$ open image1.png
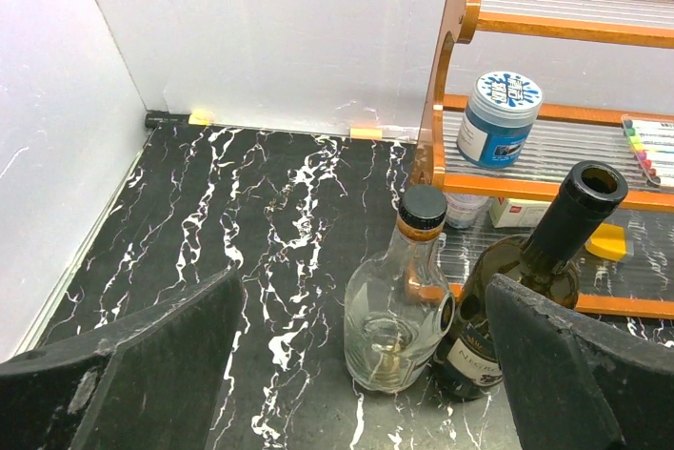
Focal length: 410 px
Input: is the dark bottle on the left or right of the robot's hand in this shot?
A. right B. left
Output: A
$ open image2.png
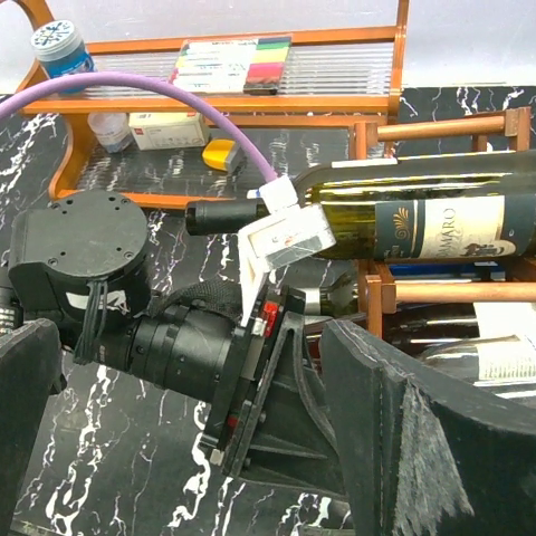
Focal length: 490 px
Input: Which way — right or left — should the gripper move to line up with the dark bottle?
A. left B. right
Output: B
